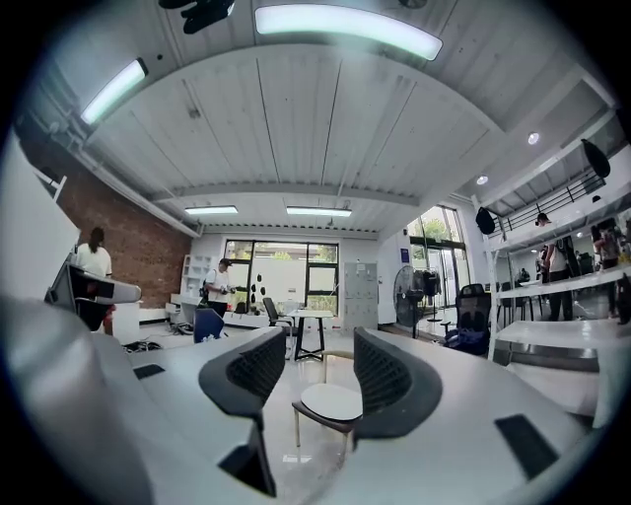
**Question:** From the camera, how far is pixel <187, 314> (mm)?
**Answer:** 3389 millimeters

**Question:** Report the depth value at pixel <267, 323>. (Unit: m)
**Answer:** 4.024 meters

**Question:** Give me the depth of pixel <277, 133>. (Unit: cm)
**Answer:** 163.3 centimeters

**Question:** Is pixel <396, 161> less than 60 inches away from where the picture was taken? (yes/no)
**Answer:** No

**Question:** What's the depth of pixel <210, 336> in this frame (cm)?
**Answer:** 146.7 centimeters

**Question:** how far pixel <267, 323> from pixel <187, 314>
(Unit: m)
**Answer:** 2.497 meters

